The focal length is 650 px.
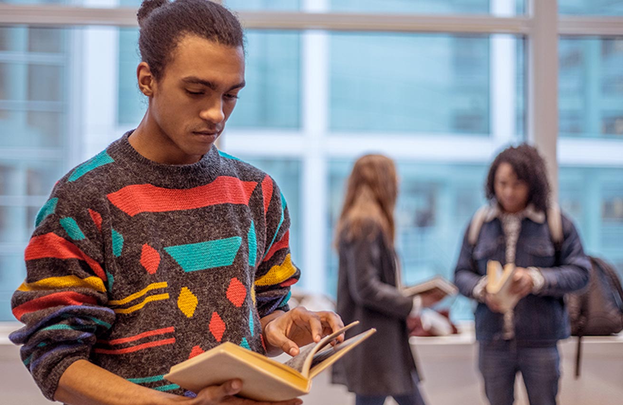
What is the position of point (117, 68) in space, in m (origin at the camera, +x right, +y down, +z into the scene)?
(-1.13, -0.78, 3.79)

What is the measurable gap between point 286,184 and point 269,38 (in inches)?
34.9

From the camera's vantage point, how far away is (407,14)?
3.92m

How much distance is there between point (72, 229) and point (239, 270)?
11.3 inches

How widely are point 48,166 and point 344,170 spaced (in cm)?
174

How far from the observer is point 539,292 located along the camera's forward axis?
2648 millimetres

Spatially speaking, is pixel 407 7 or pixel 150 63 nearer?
pixel 150 63

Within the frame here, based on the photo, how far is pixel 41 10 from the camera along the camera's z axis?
12.3 feet

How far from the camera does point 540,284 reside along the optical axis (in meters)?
2.62

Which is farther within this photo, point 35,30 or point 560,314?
point 35,30

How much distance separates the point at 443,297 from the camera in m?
3.13

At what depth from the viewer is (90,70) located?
12.4 feet

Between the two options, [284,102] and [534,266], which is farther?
[284,102]

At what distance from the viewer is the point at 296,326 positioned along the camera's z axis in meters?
1.21

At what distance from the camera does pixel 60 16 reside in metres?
3.77

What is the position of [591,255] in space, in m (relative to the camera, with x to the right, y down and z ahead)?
(1.60, 0.30, 3.72)

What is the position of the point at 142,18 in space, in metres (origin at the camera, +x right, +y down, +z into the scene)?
(-0.31, -0.34, 1.20)

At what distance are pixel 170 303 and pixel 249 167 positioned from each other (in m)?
0.33

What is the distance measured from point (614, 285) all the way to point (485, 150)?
114 centimetres

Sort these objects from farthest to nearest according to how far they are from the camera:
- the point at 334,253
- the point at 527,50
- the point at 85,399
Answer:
1. the point at 527,50
2. the point at 334,253
3. the point at 85,399

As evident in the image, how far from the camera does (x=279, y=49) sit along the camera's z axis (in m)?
3.95

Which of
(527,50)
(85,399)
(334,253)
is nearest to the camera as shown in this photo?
(85,399)

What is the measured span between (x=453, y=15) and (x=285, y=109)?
3.82 feet
